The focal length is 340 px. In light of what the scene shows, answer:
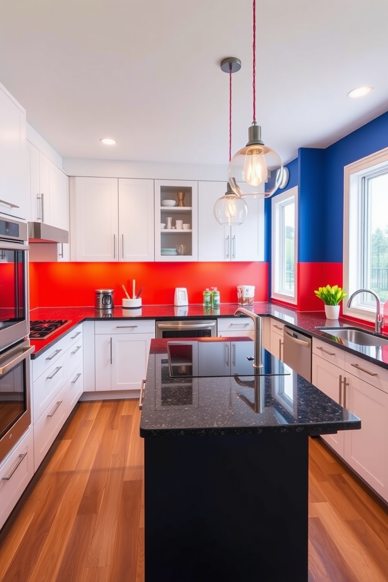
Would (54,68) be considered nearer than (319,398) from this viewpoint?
No

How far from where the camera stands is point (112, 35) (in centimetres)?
171

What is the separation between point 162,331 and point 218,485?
2.35m

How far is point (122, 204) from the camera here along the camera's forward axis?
3756 mm

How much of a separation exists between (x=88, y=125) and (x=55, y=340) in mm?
1745

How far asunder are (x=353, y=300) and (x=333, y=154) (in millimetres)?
1400

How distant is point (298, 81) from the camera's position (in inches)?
84.6

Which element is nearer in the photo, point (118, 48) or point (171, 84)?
point (118, 48)

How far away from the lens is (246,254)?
4051 millimetres

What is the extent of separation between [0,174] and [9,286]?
58 centimetres

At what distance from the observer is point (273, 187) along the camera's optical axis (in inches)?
59.9

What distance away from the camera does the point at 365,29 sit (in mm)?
1680

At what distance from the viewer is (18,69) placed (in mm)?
2006

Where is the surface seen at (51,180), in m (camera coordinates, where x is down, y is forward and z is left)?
(-1.03, 3.21, 1.33)

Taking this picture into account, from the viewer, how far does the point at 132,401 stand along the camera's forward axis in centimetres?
358

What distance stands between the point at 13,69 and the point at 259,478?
2.46 meters

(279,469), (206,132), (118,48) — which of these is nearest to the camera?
(279,469)

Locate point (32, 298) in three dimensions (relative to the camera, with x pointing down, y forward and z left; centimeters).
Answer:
(8, 382, 180)

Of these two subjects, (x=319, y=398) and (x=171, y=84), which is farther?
(x=171, y=84)

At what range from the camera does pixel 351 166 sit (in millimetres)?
2961

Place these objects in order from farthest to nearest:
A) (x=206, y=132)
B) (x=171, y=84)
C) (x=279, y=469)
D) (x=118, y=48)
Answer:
(x=206, y=132), (x=171, y=84), (x=118, y=48), (x=279, y=469)

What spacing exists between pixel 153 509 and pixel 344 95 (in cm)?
263

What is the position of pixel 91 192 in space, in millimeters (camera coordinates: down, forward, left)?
(-1062, 3713, 1104)
